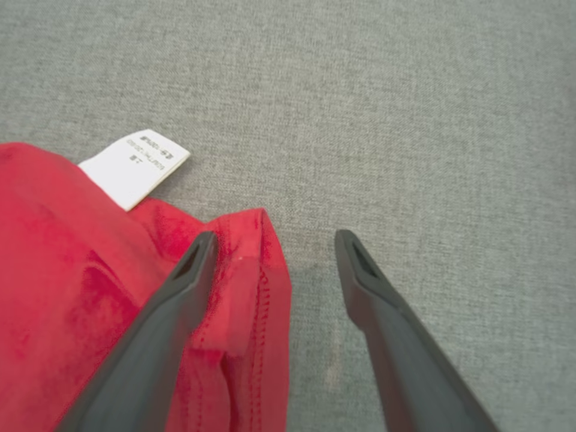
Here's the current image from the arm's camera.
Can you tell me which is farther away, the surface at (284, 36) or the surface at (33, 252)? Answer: I think the surface at (284, 36).
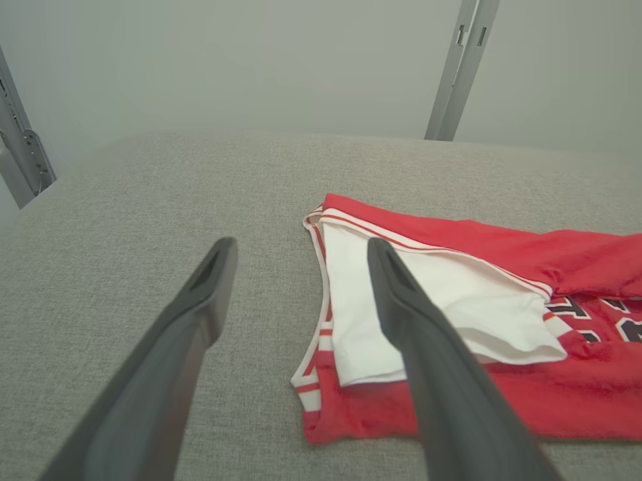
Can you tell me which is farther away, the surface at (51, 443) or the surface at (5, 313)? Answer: I think the surface at (5, 313).
